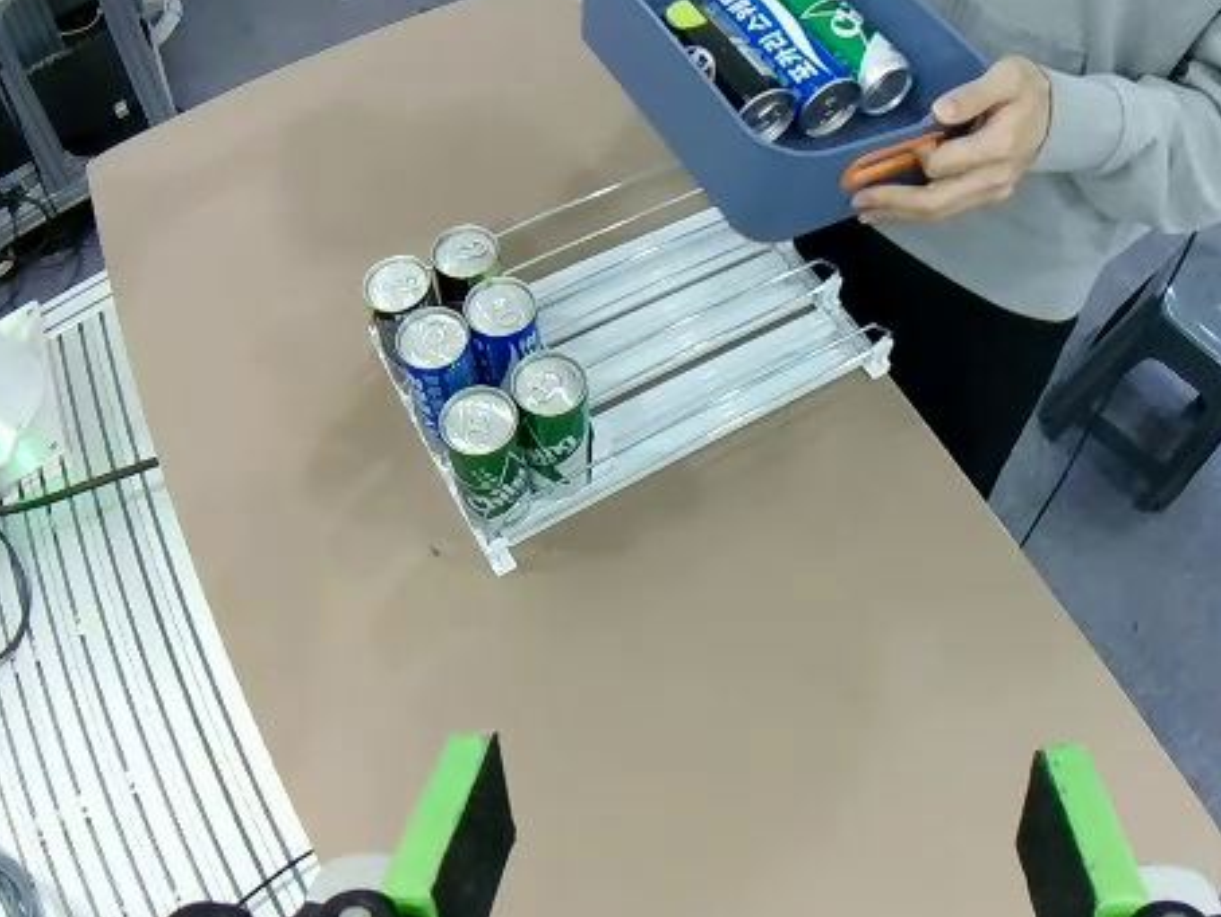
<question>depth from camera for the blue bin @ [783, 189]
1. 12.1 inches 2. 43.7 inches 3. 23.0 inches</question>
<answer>3. 23.0 inches</answer>
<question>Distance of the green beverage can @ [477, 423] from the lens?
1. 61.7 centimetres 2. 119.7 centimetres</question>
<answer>1. 61.7 centimetres</answer>
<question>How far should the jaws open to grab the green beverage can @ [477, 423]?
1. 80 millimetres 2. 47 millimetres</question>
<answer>2. 47 millimetres</answer>
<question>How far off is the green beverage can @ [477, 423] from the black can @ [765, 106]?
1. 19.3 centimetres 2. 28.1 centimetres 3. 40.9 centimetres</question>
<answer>2. 28.1 centimetres</answer>
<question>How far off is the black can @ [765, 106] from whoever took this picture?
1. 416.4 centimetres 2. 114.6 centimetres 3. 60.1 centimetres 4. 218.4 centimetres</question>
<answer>3. 60.1 centimetres</answer>
